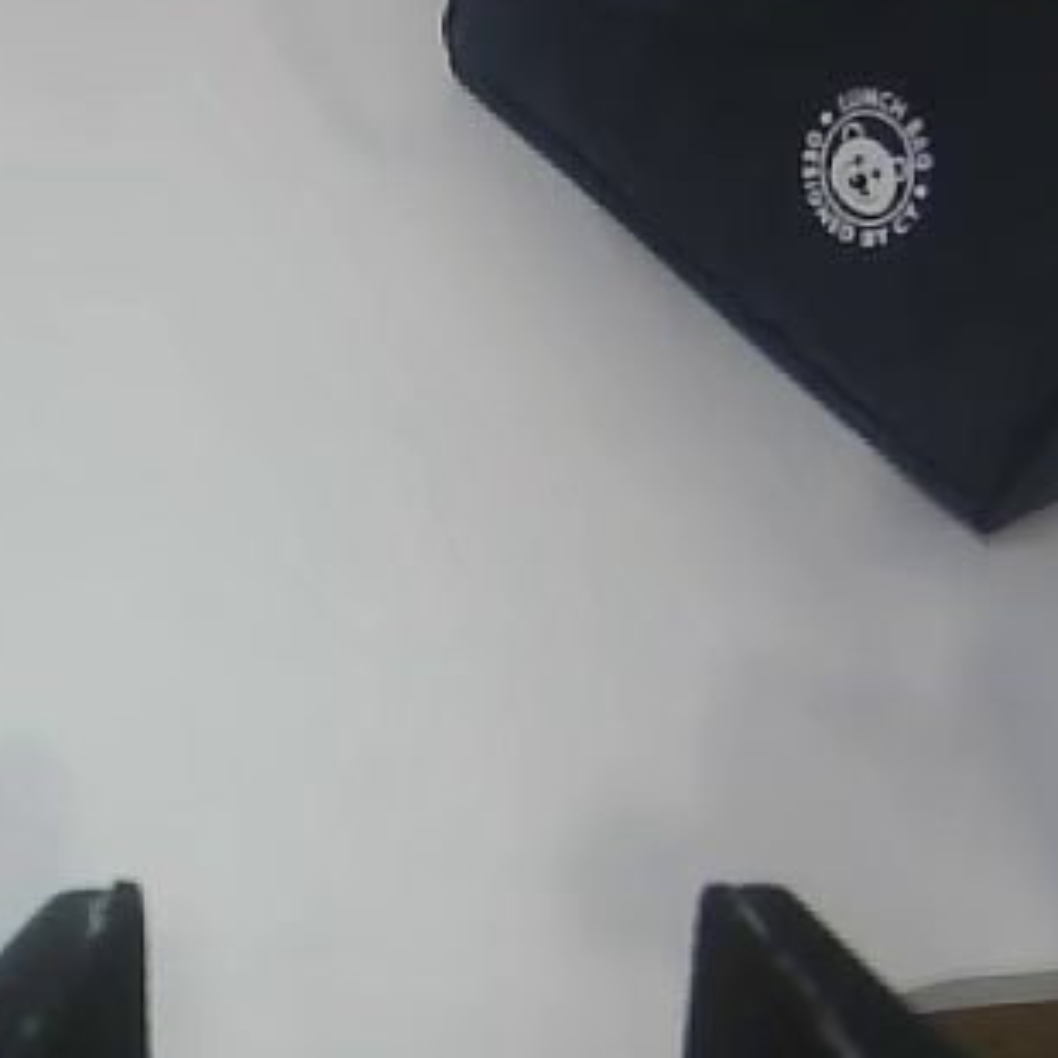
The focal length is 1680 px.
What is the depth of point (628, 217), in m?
0.414
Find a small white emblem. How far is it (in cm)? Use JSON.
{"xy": [871, 155], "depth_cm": 33.5}
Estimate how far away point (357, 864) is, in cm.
31.6
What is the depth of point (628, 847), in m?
0.322
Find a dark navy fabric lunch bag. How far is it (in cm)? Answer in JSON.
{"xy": [1008, 104], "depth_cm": 30.6}
